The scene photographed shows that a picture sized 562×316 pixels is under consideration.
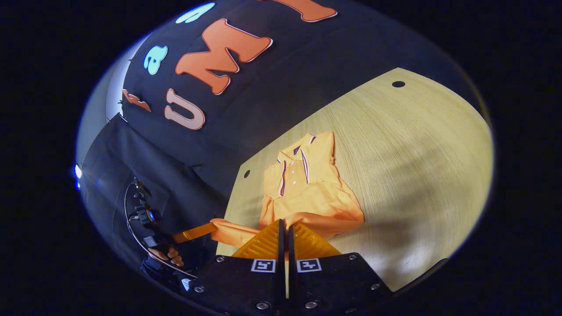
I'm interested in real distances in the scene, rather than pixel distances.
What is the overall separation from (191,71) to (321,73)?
511 mm

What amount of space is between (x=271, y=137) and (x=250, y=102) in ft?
0.762

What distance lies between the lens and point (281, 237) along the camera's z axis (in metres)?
0.105

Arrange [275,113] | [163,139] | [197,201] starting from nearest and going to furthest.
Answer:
1. [275,113]
2. [163,139]
3. [197,201]

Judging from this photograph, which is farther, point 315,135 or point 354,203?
point 315,135

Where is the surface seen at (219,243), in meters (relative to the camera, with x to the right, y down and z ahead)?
(-0.251, 0.372, 0.441)

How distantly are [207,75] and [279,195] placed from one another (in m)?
0.567

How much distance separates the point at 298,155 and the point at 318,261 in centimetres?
39.4

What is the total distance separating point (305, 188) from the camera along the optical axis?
1.103 ft

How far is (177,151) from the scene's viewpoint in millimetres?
756

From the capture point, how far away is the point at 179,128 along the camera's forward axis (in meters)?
0.678

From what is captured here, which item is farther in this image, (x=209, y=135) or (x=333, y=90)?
(x=209, y=135)

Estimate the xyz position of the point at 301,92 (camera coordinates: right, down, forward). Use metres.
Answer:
(0.075, -0.305, 0.483)

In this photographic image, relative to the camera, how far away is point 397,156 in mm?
211

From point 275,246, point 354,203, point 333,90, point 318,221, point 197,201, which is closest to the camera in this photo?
point 275,246

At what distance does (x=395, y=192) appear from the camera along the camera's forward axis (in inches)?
7.13

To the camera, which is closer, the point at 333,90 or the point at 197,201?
the point at 333,90

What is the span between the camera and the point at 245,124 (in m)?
0.638

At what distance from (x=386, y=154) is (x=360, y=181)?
0.085 m

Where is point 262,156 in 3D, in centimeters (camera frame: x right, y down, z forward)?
(-9.8, -2.8, 69.7)

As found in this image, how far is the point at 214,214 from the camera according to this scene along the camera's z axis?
1.097 metres

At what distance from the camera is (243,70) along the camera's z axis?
397mm

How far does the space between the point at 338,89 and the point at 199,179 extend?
105.1 centimetres
